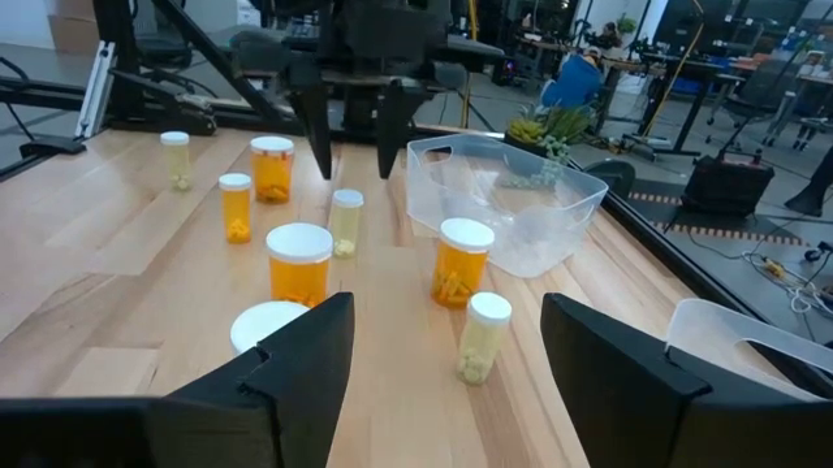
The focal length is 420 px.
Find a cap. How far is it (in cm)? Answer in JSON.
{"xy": [300, 241], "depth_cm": 30.0}
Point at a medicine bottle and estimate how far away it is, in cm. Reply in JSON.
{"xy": [466, 235], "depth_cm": 34.4}
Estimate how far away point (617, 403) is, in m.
0.074
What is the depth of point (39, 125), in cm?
58.7
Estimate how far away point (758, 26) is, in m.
3.391
